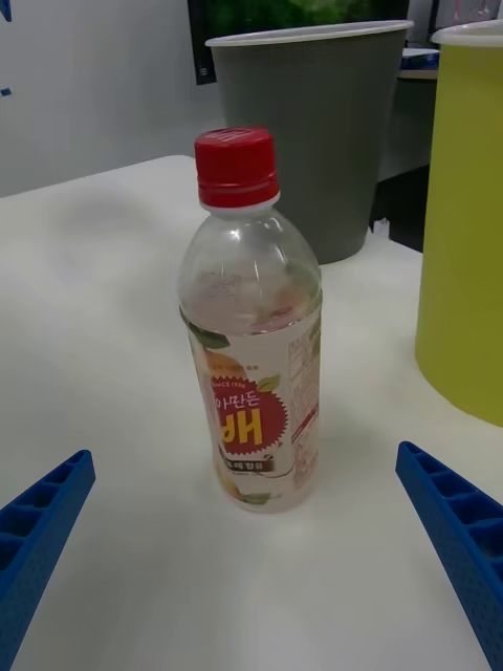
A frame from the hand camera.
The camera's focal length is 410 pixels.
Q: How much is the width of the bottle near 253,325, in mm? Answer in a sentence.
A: I'd put it at 62 millimeters.
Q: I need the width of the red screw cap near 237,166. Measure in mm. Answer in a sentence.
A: My estimate is 29 millimeters.
